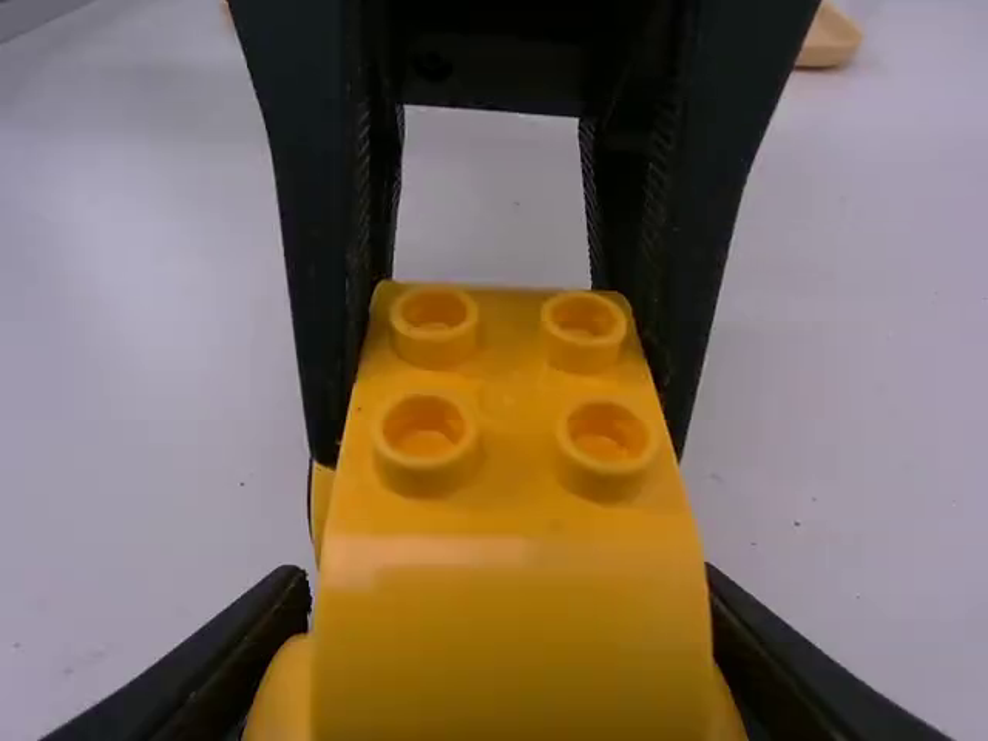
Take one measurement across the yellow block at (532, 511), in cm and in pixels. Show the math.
Real span ≈ 3.5 cm
Opposite edges: (328, 511), (689, 511)
Span in pixels = 689 - 328 = 361 px
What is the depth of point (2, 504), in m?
0.124
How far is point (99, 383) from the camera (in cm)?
14.9
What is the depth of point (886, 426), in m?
0.148
